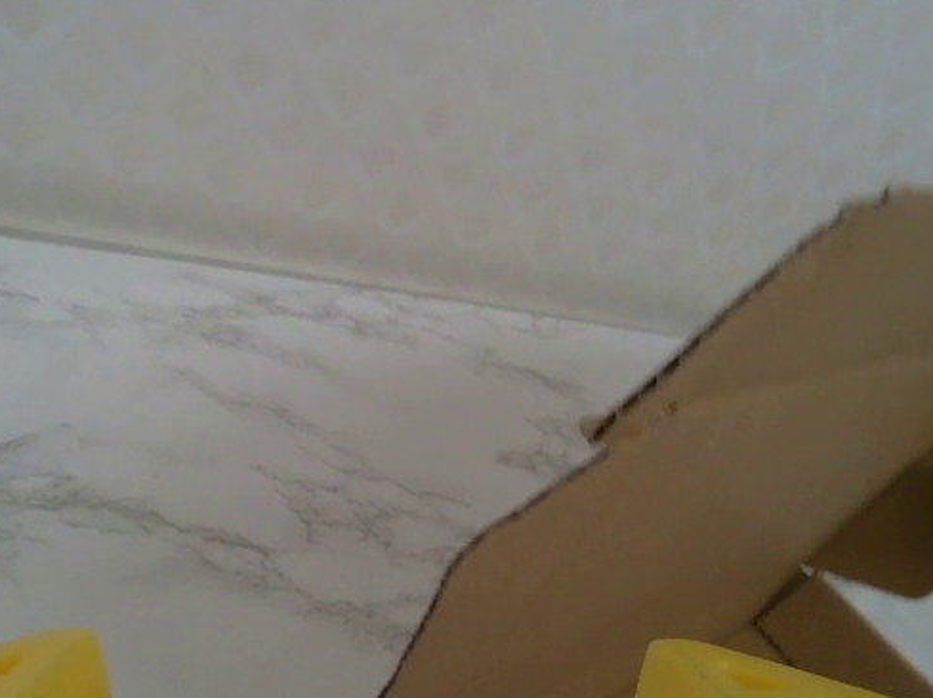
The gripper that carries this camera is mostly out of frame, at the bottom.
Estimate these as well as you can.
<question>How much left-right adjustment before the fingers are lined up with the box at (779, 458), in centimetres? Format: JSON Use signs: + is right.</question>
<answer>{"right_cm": 9.8}</answer>
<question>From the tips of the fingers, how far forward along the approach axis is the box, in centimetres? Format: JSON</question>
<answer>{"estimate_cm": 8.9}</answer>
